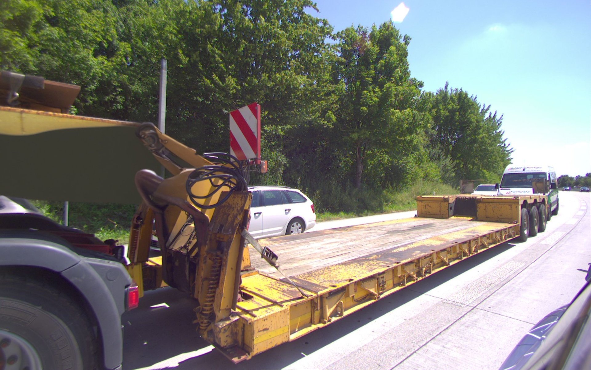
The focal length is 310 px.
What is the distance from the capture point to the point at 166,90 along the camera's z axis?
94.2 inches

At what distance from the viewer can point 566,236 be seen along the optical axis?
29.0 ft

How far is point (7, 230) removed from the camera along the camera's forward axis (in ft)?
8.60

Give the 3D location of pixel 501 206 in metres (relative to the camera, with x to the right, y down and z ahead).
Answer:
(5.63, 0.64, 8.18)

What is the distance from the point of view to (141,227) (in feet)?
12.6

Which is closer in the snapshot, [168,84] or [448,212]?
[168,84]

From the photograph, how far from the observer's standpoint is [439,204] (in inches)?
369

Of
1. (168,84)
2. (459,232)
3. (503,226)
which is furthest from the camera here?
(503,226)

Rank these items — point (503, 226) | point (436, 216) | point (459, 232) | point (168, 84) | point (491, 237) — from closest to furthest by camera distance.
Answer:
1. point (168, 84)
2. point (459, 232)
3. point (491, 237)
4. point (503, 226)
5. point (436, 216)

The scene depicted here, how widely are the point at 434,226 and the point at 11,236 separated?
7.08 meters

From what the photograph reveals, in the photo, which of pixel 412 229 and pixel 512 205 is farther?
pixel 512 205

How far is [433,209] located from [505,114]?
123 ft

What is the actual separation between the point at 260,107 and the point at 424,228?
17.4ft

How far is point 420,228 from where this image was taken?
654 centimetres

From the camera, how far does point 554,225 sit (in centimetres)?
1107

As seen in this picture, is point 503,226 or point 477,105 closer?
point 503,226

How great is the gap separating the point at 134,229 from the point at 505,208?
876 centimetres

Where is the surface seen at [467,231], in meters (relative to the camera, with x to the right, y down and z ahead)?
(3.50, 0.96, 6.08)

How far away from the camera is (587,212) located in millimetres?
16189

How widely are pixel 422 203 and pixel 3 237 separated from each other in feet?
32.1

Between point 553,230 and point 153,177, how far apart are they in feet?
40.7

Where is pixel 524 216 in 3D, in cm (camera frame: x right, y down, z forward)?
(618, 89, 808)

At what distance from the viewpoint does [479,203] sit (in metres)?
8.55
